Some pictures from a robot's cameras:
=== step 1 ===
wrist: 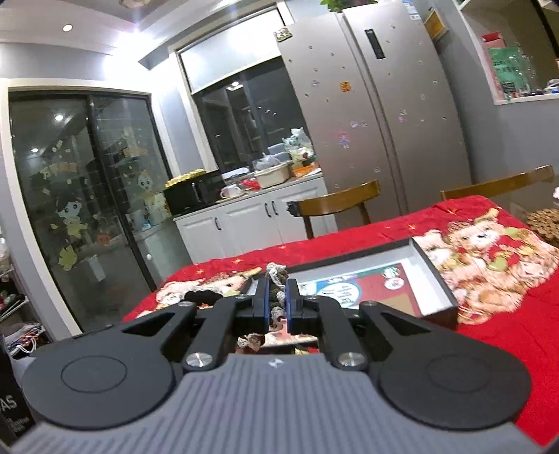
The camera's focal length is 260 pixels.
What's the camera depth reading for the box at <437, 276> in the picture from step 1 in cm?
30 cm from the camera.
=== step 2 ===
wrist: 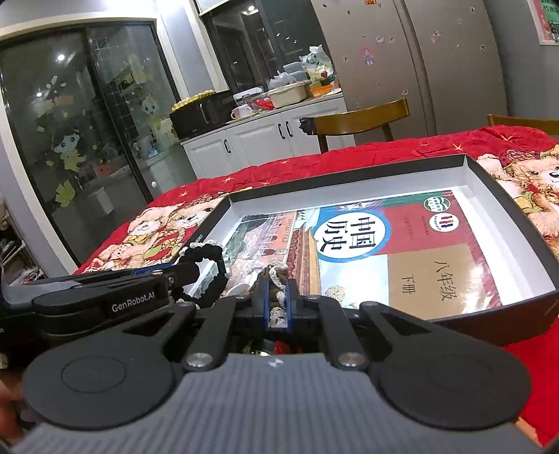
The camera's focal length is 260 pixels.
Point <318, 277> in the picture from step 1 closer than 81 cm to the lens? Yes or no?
yes
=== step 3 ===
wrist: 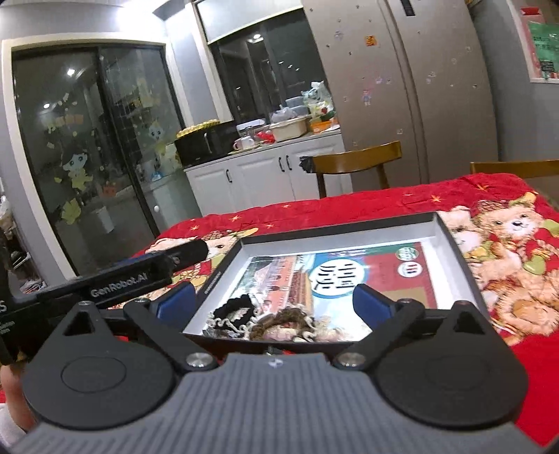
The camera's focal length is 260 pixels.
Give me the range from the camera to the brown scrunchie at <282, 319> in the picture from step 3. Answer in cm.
I'd estimate 27 cm.
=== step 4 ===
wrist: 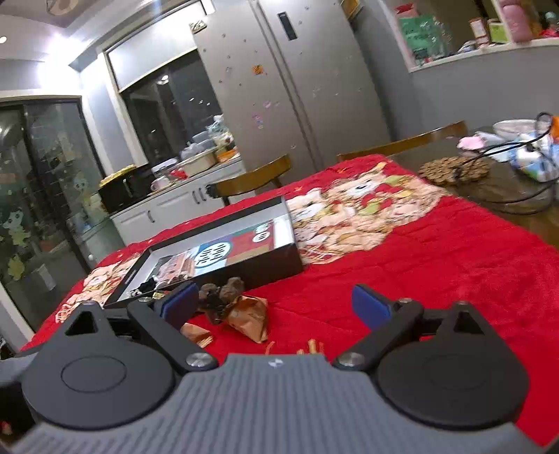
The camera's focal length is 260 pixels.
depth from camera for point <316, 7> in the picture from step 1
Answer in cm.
Approximately 170 cm.
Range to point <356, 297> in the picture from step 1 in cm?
38 cm from the camera.
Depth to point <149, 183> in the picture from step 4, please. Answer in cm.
Roughly 209 cm from the viewpoint.
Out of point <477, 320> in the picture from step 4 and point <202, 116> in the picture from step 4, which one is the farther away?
Looks like point <202, 116> in the picture from step 4.
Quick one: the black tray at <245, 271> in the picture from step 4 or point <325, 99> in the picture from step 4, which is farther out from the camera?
My answer is point <325, 99> in the picture from step 4.
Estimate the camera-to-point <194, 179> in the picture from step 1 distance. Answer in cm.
Roughly 205 cm from the viewpoint.
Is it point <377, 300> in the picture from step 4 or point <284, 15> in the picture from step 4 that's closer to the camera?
Point <377, 300> in the picture from step 4 is closer.
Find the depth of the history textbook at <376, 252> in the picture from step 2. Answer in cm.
I'd say 21 cm.
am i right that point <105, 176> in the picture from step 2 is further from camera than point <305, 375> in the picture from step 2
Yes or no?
yes
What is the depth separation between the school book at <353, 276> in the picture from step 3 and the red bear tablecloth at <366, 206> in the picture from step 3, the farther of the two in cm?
I'd say 19 cm.
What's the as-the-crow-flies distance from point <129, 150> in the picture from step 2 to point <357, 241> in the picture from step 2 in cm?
Looks like 191 cm.
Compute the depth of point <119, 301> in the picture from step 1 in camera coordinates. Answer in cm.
Its depth is about 159 cm.
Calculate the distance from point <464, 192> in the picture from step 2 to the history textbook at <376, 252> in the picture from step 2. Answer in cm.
Looks like 13 cm.
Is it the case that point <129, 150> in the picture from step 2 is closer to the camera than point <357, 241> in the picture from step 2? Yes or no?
no
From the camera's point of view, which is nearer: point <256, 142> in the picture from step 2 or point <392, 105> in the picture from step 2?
point <392, 105> in the picture from step 2
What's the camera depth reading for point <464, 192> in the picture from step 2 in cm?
Around 23 cm.
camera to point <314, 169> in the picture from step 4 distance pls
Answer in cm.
152 cm or so.
